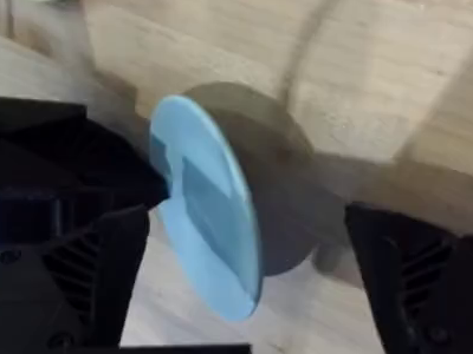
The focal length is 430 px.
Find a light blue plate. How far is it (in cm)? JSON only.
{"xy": [206, 211], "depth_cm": 21.9}
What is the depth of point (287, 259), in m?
0.238
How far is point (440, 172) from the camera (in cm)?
17.9
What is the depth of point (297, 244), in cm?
23.1
